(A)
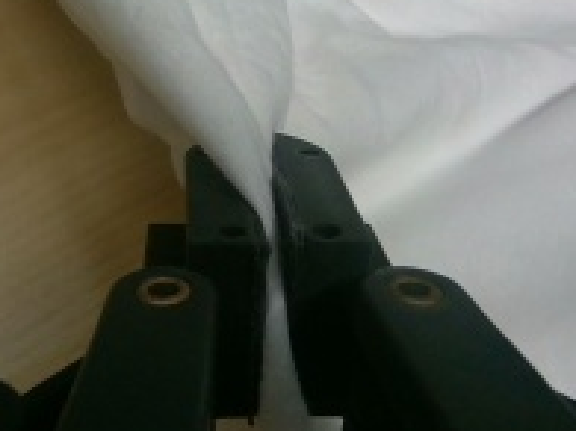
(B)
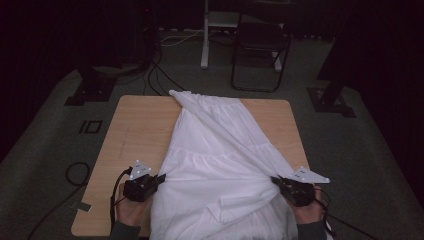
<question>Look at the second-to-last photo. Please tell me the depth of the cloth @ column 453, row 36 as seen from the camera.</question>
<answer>~239 mm</answer>
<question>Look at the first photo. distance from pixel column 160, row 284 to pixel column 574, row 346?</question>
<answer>~156 mm</answer>
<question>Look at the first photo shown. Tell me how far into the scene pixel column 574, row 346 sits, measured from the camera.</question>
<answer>~195 mm</answer>
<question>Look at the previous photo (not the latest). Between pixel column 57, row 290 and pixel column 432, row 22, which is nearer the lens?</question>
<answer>pixel column 57, row 290</answer>
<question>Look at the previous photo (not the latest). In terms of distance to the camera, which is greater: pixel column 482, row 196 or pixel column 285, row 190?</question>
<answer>pixel column 482, row 196</answer>
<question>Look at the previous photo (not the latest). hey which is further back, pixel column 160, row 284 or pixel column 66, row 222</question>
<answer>pixel column 66, row 222</answer>
